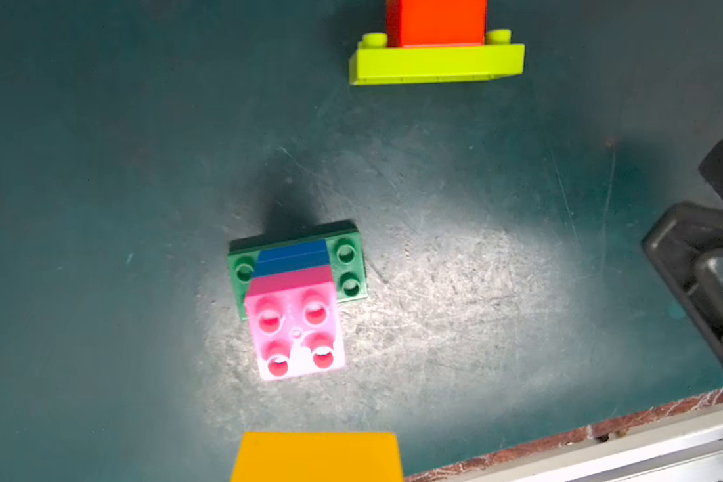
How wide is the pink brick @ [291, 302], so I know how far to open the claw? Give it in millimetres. 39 mm
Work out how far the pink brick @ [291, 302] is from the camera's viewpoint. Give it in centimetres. 19.0 cm
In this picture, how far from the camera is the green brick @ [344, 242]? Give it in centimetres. 20.3 cm
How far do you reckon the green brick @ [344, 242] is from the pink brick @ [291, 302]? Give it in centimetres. 3.7 cm
